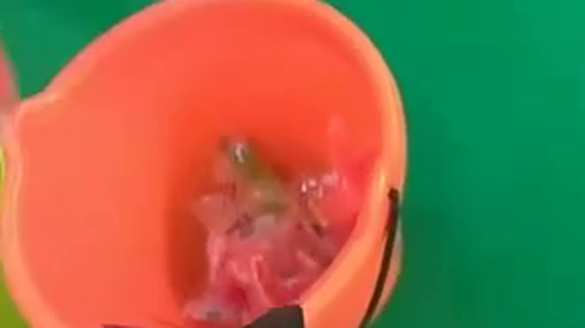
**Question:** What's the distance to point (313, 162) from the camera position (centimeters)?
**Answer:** About 34.4 cm.

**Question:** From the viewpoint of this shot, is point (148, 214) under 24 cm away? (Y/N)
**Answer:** N

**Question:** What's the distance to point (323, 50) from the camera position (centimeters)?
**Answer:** I'd estimate 29.4 cm.

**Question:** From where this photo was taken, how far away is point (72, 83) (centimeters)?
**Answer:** Close to 31.4 cm.

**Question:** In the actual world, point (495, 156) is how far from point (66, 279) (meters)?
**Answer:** Straight line: 0.228 m.

